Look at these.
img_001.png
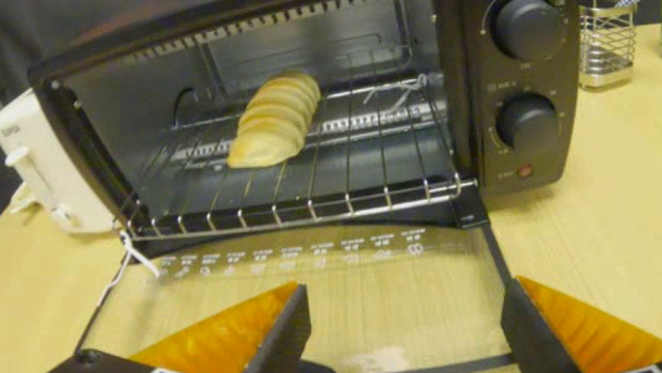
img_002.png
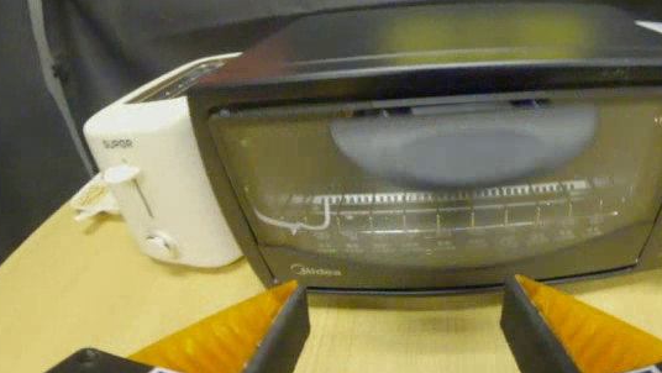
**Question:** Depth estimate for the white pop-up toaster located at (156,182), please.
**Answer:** That's 28.6cm.

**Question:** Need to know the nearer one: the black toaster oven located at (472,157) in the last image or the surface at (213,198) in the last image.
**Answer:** Going with the black toaster oven located at (472,157) in the last image.

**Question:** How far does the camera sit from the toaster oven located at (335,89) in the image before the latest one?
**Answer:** Roughly 40.1cm from the viewpoint.

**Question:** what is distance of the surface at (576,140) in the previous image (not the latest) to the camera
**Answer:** The depth is 29.4cm.

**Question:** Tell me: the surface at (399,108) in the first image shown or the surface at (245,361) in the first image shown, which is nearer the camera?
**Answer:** Going with the surface at (245,361) in the first image shown.

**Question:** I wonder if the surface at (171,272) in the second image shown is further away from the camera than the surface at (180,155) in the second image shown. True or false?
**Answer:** true

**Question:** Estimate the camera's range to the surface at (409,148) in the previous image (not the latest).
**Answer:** The camera is 29.8cm from the surface at (409,148) in the previous image (not the latest).

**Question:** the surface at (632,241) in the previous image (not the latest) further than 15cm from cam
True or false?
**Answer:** true

